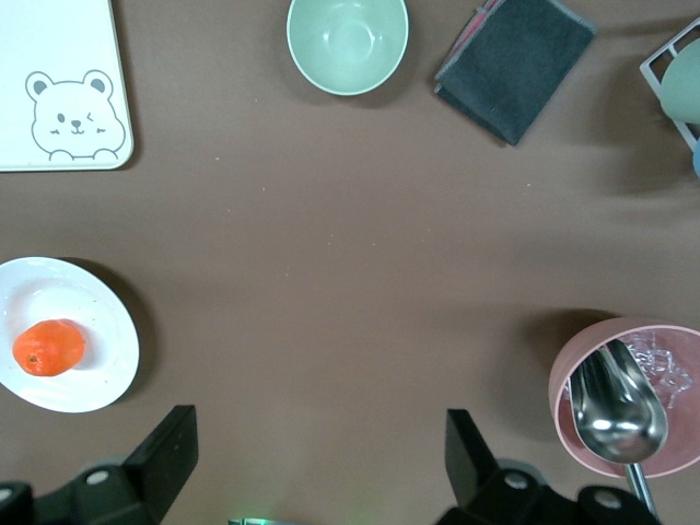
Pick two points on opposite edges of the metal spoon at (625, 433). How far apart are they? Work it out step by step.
True span ≈ 9.3 cm
Edge pixels: (593, 453), (664, 409)
Span in the image = √((664 − 593)² + (453 − 409)²) = 84 px
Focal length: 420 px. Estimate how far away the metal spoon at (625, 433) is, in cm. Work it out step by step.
Distance from the camera = focal length × true span ÷ span in the image = 420 × 9.3 ÷ 84 = 46.5 cm
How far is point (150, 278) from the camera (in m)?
0.560
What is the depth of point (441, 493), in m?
0.630
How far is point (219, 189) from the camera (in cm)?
52.1
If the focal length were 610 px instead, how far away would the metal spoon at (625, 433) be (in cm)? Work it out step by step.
Distance from the camera = focal length × true span ÷ span in the image = 610 × 9.3 ÷ 84 = 67.5 cm
